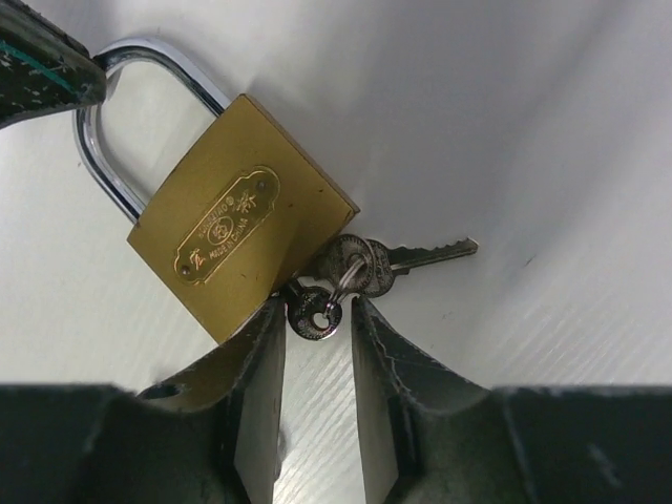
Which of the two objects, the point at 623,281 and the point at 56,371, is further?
the point at 56,371

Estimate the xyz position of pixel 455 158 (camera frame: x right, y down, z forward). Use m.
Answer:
(0.037, -0.029, 0.141)

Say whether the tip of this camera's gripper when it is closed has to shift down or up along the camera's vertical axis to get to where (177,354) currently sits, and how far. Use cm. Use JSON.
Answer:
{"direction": "down", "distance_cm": 2.3}

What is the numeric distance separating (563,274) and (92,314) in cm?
17.3

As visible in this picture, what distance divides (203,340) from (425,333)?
0.273 ft

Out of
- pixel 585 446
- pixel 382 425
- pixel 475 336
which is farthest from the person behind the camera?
pixel 475 336

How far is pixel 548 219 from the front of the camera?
0.458ft

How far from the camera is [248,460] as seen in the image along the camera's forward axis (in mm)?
72

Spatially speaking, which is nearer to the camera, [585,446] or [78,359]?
[585,446]

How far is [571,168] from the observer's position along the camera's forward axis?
0.444 ft

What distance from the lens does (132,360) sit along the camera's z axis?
180mm

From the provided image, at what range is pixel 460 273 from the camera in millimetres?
148

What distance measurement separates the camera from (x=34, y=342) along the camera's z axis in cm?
18.7

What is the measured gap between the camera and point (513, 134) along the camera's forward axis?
0.446 feet

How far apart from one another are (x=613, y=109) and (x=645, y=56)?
0.01 m

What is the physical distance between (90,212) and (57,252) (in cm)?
2.4

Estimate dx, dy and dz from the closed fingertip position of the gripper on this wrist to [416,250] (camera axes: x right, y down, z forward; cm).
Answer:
(3.2, -1.8, -0.1)

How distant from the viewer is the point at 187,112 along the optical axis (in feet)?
0.50

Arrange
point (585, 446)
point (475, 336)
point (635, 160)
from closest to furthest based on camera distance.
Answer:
point (585, 446) → point (635, 160) → point (475, 336)

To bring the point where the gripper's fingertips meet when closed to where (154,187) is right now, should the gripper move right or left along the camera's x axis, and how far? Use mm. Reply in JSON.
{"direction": "left", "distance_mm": 59}

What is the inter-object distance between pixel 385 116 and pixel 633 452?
123 mm

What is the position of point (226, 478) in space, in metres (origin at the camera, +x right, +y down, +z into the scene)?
(-0.015, 0.030, 0.060)

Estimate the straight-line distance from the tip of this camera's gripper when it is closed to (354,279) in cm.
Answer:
1.5

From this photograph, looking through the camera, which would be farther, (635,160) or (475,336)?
(475,336)

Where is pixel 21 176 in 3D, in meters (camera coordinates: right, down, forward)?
(-0.121, -0.029, 0.170)

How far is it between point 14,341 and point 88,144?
0.10 meters

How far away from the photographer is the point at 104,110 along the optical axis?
0.518 feet
